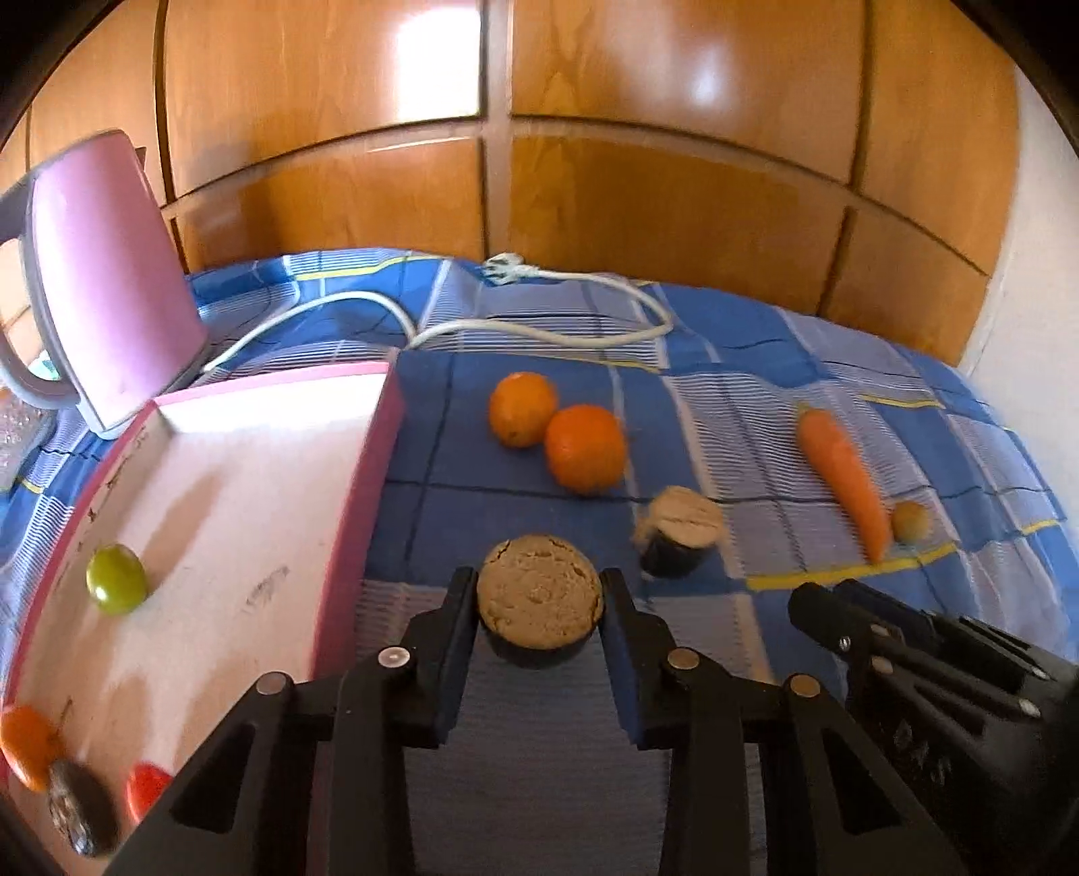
What are the coordinates, in mm, of the carrot in a camera-centered frame with axes x right, y down, z forward?
163, -15, 190
